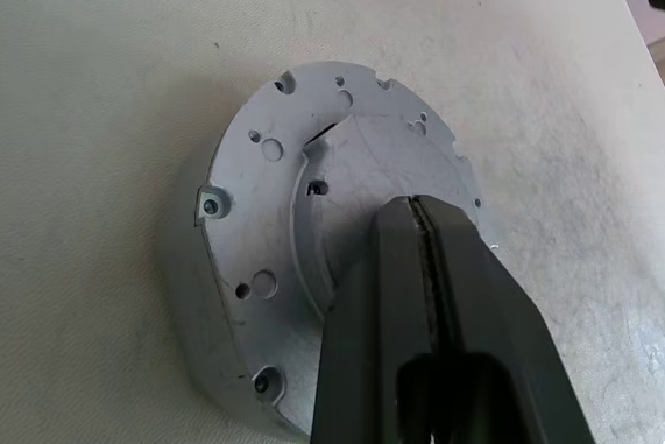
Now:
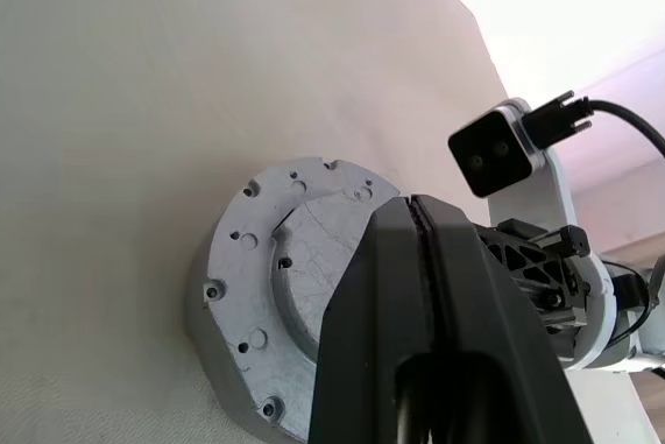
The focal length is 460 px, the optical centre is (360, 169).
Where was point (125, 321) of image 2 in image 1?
[92, 256]
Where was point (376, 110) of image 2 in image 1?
out of view
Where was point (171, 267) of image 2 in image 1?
[140, 175]
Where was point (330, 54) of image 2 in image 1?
out of view
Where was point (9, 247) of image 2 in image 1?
out of view
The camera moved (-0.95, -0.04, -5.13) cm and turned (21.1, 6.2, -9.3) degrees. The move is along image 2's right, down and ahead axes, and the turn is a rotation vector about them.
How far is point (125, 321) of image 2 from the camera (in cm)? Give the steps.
In image 1: (92, 256)
Lens distortion: small
Without the rotation = (92, 256) rotated by (-21.1, -6.2, 9.3) degrees = (-54, 406)
Parallax in x = -54 - 125 = -179 px
Pixels from centre = -54 - 360 = -414 px
Depth = (focal length * move right - pixels from centre * move ahead) / parallax = (460 * (-0.95) - (-414) * (-5.13)) / (-179) = (-437 - 2123.82) / (-179) = -2560.82 / (-179) = 14.3 cm
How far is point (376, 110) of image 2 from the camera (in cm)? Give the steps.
In image 1: out of view, so can't triangulate
Depth by eye ≈ 34.1 cm
